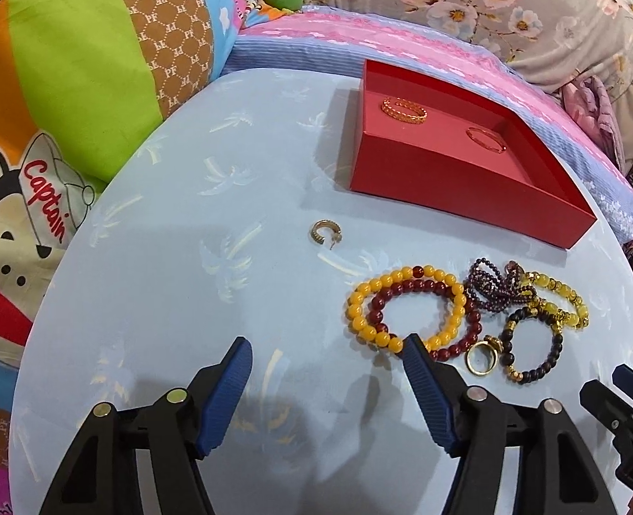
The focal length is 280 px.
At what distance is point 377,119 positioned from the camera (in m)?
0.28

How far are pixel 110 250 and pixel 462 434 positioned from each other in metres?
0.20

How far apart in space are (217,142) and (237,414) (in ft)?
0.71

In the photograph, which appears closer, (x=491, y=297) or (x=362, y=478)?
(x=362, y=478)

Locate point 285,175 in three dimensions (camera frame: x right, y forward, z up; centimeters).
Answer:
(-2.4, 20.6, 6.2)

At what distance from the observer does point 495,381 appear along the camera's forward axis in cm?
12.8

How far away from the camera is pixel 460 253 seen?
18.0 centimetres

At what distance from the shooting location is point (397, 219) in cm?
19.2

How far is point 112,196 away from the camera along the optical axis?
0.18 meters

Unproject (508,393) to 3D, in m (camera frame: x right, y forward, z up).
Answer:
(0.113, 0.123, -0.080)

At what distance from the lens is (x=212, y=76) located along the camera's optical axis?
0.34 metres

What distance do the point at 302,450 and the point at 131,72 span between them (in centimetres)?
33.0

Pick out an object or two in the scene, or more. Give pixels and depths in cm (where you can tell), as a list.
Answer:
- red box (457, 187): 18.0 cm
- gold bangle (404, 110)
- thin red-gold bangle (485, 139)
- small gold earring (321, 239): 17.0 cm
- colourful cartoon quilt (52, 105)
- gold ring (483, 358)

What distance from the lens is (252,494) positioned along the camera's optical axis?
0.09 meters

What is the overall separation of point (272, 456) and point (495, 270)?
0.18 meters

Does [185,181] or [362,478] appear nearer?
[362,478]

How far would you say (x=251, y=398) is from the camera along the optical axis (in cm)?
11.5

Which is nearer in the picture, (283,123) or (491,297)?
(491,297)
